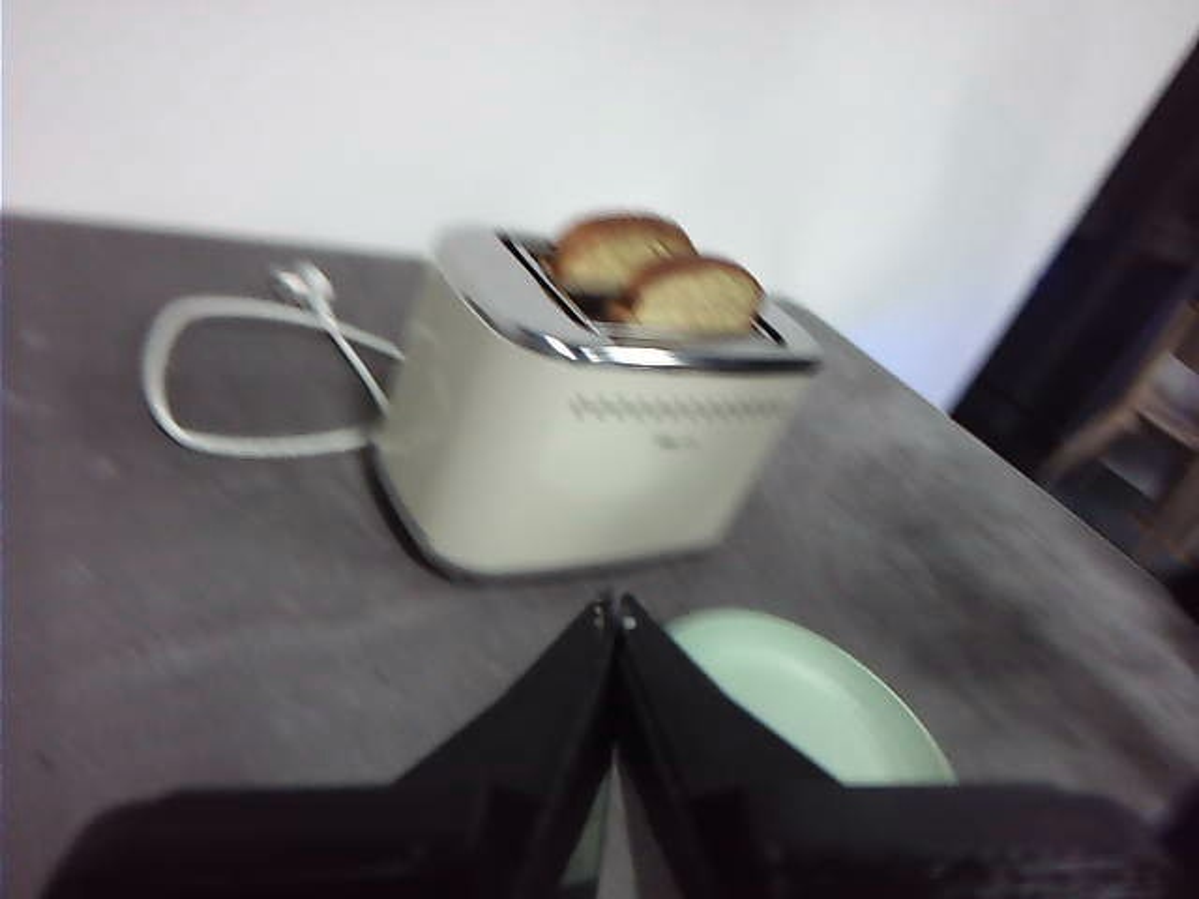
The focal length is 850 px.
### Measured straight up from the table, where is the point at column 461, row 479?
approx. 7.8 cm

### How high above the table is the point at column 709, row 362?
approx. 18.0 cm

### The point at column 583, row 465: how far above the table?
approx. 10.6 cm

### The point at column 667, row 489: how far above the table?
approx. 8.6 cm

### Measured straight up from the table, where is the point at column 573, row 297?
approx. 17.8 cm

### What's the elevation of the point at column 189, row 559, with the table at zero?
approx. 0.0 cm

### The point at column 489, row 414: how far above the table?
approx. 12.5 cm

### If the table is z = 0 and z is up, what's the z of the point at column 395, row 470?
approx. 3.6 cm

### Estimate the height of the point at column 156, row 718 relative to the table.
approx. 0.0 cm

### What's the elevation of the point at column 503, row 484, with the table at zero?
approx. 8.7 cm

